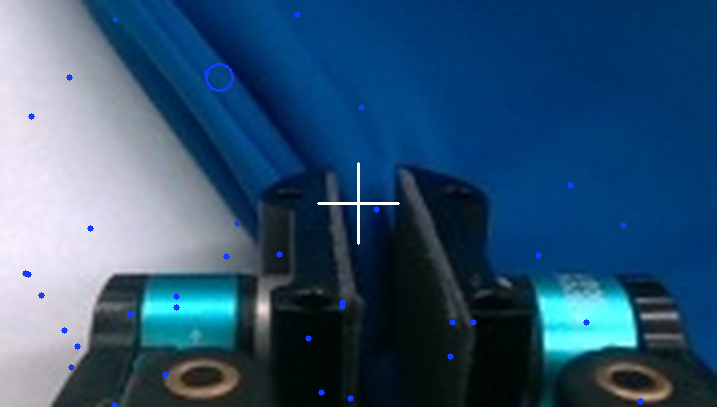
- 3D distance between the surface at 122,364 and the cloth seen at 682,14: 5.5 in
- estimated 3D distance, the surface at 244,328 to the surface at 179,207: 1.2 in
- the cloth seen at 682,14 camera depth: 7.0 in
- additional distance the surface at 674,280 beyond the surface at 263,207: 1.6 in
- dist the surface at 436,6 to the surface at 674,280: 2.4 in
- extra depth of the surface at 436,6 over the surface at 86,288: 1.7 in
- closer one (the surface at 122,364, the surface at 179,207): The surface at 122,364
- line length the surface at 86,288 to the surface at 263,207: 1.2 in
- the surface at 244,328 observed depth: 3.3 in
